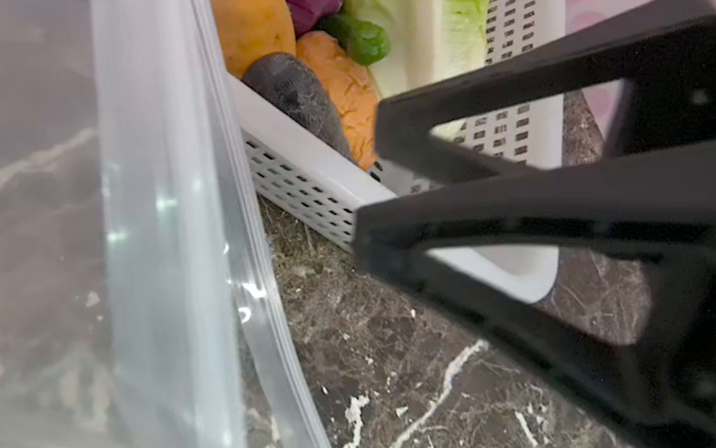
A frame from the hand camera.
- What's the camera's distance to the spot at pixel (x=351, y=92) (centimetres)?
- 35 cm
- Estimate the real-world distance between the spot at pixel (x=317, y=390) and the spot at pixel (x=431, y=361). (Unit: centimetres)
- 10 cm
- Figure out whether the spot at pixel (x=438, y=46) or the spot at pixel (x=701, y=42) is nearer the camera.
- the spot at pixel (x=701, y=42)
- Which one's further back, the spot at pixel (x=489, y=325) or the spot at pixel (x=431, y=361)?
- the spot at pixel (x=431, y=361)
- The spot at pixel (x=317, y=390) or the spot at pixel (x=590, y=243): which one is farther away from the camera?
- the spot at pixel (x=317, y=390)
